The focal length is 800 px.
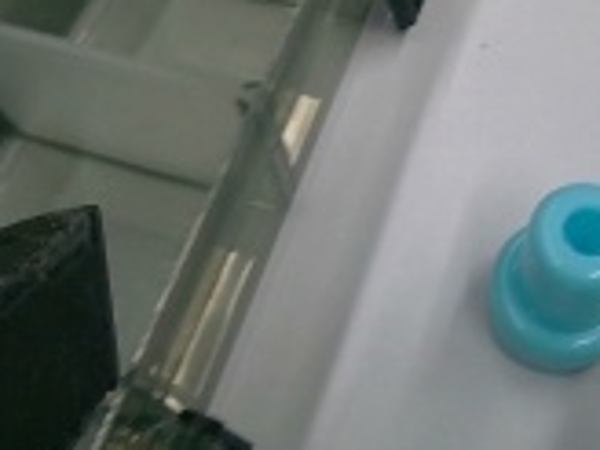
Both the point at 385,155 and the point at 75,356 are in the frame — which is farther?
the point at 385,155

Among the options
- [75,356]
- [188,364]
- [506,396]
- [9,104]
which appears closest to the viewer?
[75,356]

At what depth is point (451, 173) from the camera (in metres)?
0.165

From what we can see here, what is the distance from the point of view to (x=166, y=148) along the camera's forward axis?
0.520ft

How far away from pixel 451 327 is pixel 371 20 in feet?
0.245

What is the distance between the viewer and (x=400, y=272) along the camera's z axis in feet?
0.518

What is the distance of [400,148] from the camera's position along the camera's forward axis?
6.64 inches

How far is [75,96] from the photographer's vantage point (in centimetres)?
15.1

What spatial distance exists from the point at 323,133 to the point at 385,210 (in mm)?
23

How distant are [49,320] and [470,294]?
0.096 metres

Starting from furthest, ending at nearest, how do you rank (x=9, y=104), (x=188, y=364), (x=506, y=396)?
(x=9, y=104) > (x=506, y=396) > (x=188, y=364)

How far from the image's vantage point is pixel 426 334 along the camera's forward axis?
152 mm

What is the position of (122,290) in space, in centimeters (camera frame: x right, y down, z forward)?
(-3.3, 1.3, 16.3)

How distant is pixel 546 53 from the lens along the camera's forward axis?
0.567ft

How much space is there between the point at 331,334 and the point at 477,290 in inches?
1.17

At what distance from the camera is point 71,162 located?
17.5cm

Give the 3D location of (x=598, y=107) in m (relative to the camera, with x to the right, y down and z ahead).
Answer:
(0.065, -0.026, 0.166)

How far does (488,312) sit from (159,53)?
94mm

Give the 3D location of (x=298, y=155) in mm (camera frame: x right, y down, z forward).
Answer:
(0, -14, 159)

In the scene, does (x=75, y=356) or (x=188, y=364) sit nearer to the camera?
(x=75, y=356)

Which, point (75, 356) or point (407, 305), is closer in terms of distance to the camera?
point (75, 356)

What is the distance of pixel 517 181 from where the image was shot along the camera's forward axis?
0.530 feet

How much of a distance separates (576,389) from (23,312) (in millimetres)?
106
